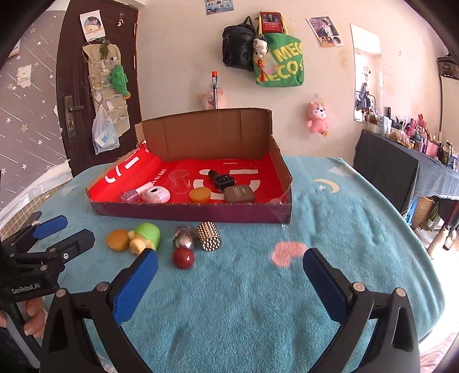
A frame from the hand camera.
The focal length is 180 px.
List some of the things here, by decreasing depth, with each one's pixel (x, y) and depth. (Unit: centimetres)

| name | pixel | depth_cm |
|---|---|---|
| green tote bag | [282, 66] | 80.4 |
| green and yellow toy | [118, 79] | 79.0 |
| cardboard box | [241, 143] | 44.0 |
| black smartwatch | [221, 182] | 31.9 |
| clear plastic cup | [179, 179] | 31.1 |
| orange round object | [200, 195] | 29.1 |
| orange round object | [118, 240] | 20.7 |
| gold studded cylinder | [209, 238] | 20.4 |
| silver round object | [187, 236] | 20.4 |
| green and yellow toy | [146, 235] | 20.0 |
| dark red ball | [183, 258] | 18.3 |
| silver round object | [102, 286] | 6.0 |
| silver round object | [359, 287] | 5.9 |

